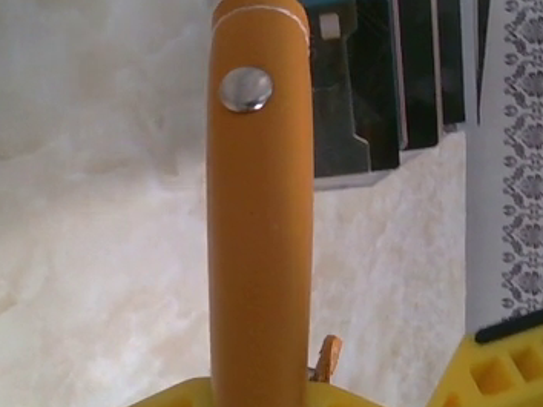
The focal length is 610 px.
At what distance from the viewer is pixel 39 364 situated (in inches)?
7.40

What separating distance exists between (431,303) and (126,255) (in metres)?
0.444

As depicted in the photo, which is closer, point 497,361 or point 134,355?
point 497,361

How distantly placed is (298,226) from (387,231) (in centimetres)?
41.0

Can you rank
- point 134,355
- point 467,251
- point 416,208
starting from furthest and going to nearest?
point 467,251 → point 416,208 → point 134,355

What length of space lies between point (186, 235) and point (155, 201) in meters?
0.025

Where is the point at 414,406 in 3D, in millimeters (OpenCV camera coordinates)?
(134, 188, 568)

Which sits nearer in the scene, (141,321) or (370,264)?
(141,321)

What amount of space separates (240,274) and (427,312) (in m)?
0.554

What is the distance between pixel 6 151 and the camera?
0.569 feet

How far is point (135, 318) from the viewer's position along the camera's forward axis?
0.226m

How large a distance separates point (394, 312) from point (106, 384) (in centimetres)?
33.2

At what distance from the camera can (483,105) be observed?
0.721 metres

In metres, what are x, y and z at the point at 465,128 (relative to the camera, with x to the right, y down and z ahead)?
(0.115, -0.045, 0.359)

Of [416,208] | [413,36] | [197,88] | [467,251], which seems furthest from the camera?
[467,251]

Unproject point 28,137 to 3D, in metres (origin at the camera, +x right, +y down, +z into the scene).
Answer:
(-0.073, -0.020, 0.180)

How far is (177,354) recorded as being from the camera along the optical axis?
25.0 cm

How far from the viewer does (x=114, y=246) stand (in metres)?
0.215

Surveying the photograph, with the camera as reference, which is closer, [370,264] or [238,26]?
[238,26]

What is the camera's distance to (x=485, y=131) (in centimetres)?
72.7

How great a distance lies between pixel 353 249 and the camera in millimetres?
416

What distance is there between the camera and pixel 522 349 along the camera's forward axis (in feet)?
0.583

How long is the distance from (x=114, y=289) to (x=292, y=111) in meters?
0.157
